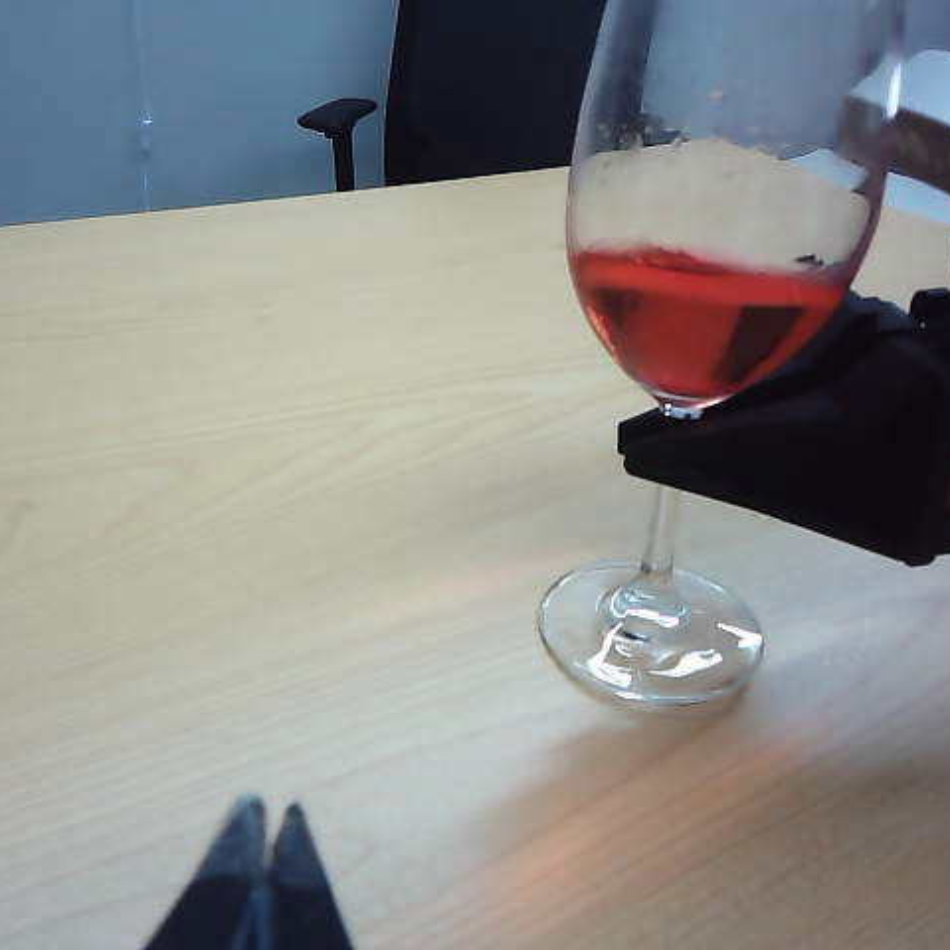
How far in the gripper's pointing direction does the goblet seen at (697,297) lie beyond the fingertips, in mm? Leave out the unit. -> 155
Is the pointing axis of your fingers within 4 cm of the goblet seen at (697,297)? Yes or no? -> no
